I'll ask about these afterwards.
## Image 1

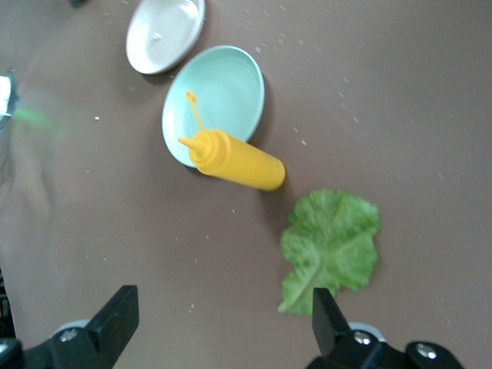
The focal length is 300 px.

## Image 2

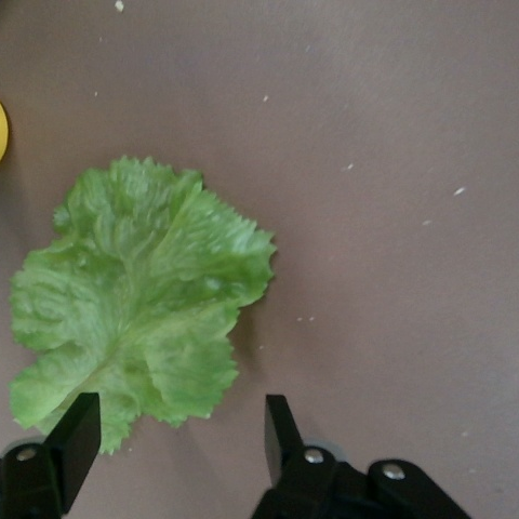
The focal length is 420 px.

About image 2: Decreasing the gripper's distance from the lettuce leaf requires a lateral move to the left.
